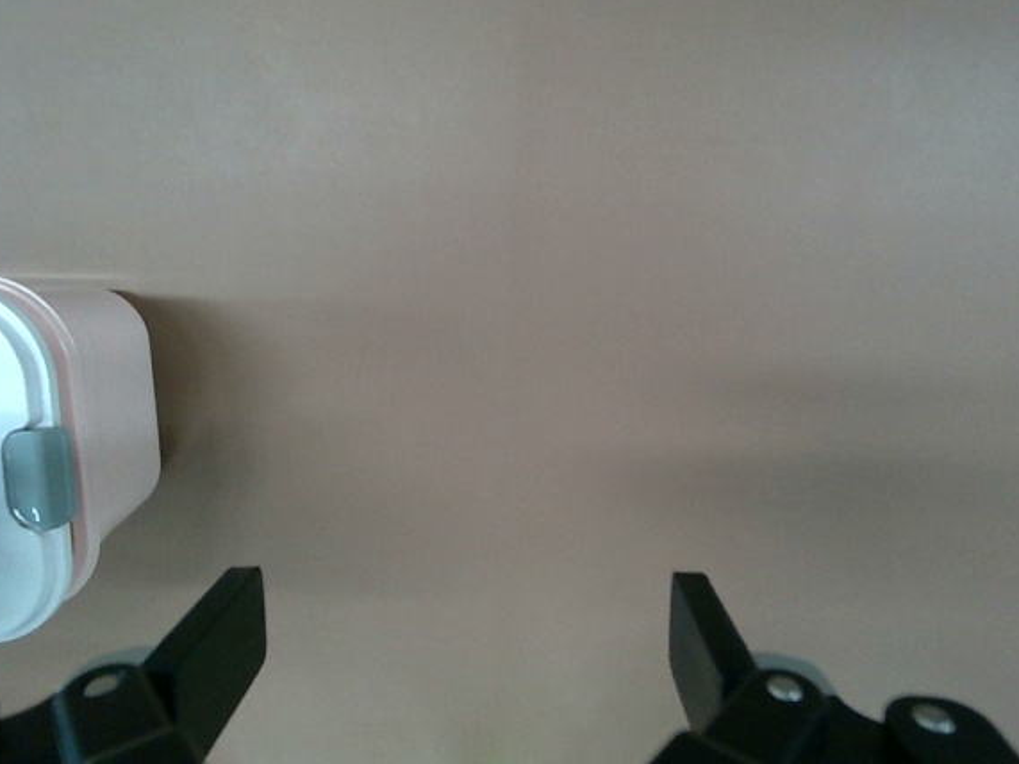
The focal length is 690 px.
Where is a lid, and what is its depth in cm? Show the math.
Position in the image: (9, 459)
Opposite edges: (10, 306), (10, 638)
Size in the image = 638 - 306 = 332 px
Actual size ~ 22.5 cm
Depth = focal length * actual size / size in the image = 690 * 22.5 / 332 = 46.8 cm
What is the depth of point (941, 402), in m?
0.57
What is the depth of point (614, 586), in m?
0.61
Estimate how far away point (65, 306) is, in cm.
47.2
